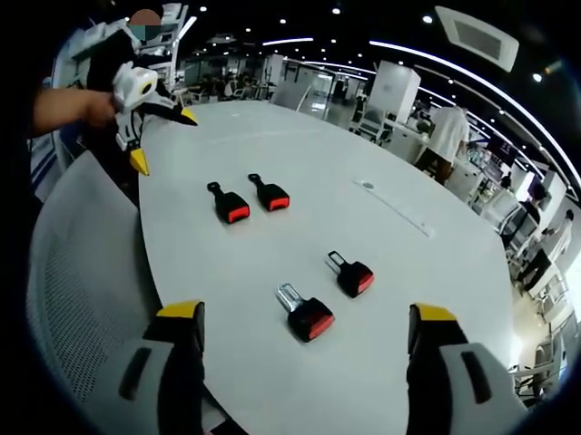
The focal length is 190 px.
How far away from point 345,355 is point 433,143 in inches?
109.30

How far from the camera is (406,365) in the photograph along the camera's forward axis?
190 millimetres

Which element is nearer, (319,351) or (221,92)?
(319,351)

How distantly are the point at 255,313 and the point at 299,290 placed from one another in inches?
2.91

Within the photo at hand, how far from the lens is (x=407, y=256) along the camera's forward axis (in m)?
0.363

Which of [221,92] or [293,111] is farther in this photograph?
[221,92]

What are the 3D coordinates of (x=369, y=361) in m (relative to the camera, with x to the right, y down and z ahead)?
(0.100, 0.193, 0.198)

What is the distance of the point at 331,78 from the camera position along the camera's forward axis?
453.4cm

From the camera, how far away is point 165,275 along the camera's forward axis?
9.37 inches

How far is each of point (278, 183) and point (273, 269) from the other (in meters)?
0.256

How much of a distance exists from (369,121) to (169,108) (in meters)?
3.288

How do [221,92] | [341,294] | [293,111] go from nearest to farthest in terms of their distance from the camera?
[341,294], [293,111], [221,92]

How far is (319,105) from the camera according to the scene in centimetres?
481.7

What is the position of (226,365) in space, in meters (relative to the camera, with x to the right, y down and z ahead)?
(-0.085, 0.174, 0.170)

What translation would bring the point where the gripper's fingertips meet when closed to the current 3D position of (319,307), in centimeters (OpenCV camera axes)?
(2.4, 5.1, 10.6)

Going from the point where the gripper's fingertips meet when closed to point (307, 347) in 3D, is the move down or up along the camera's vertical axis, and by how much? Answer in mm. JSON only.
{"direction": "down", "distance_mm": 101}

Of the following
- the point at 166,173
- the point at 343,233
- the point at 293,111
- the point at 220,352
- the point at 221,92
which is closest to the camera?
the point at 220,352

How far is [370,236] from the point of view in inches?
15.33

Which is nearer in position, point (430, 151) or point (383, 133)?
point (430, 151)

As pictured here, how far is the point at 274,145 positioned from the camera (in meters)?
0.685

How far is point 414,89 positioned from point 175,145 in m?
4.685

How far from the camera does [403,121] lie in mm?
3418

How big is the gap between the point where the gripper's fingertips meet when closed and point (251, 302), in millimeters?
146

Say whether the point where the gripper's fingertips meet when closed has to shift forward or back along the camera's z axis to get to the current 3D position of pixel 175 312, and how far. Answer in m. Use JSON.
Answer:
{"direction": "back", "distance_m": 0.043}

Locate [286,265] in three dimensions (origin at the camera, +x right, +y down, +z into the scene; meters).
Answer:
(-0.018, 0.072, 0.302)

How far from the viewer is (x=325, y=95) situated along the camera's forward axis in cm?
480.6

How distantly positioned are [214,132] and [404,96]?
407.9cm
